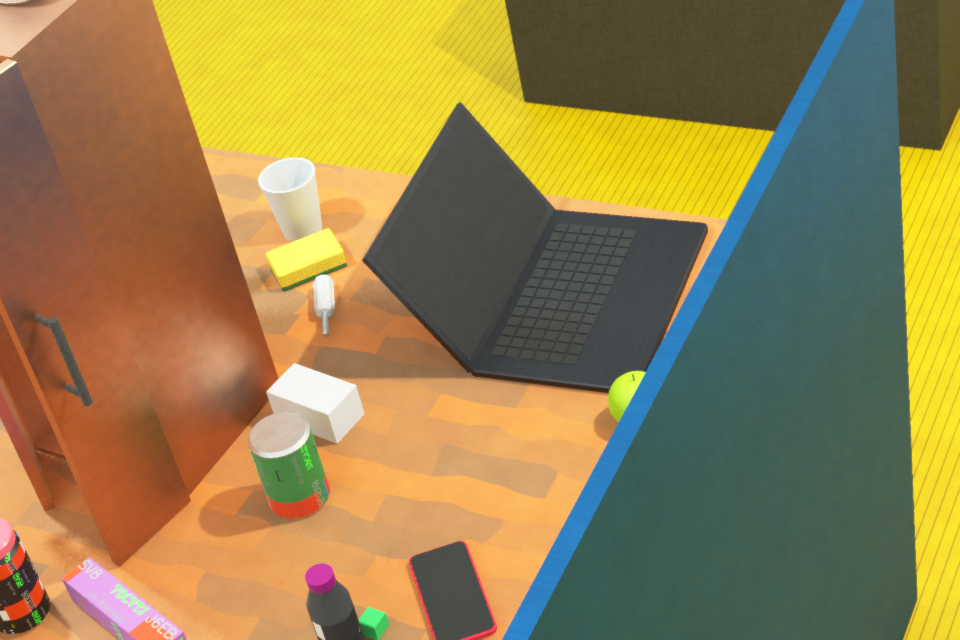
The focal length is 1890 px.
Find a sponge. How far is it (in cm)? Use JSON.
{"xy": [306, 259], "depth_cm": 254.6}
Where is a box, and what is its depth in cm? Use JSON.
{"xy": [317, 401], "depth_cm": 229.2}
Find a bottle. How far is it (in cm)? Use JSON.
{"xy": [331, 606], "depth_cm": 196.6}
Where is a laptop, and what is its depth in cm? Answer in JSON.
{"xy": [528, 269], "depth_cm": 247.3}
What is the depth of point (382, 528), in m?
2.18
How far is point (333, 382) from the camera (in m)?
2.31
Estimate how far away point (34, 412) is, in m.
2.37
